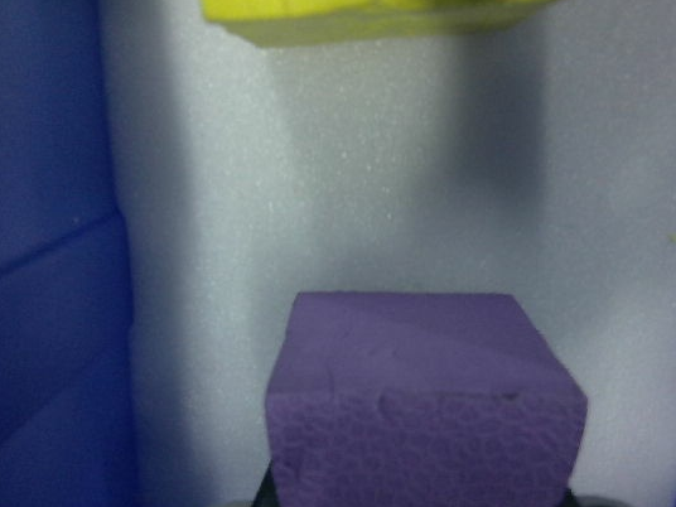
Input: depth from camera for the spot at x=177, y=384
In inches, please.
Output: 8.1 in from the camera.
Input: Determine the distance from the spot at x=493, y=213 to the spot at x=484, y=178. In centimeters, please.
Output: I get 1.2 cm.
